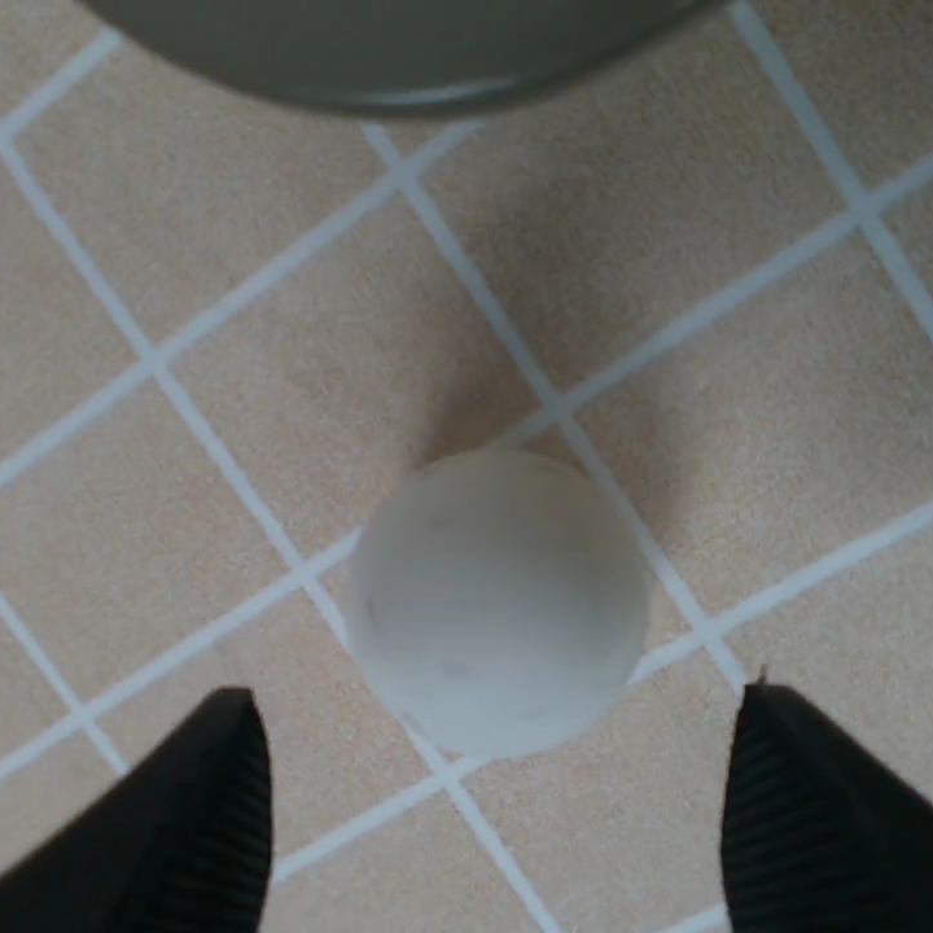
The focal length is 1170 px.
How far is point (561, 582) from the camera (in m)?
0.137
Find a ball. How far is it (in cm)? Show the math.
Location: (496, 613)
Edges: (397, 489), (596, 718)
Apparent size = sqrt((596 - 397)^2 + (718 - 489)^2) = 303 px
Physical size ≈ 3.7 cm
Depth = focal length * physical size / apparent size = 1170 * 3.7 / 303 = 14.3 cm
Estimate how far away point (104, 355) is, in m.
0.177
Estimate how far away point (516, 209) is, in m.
0.160
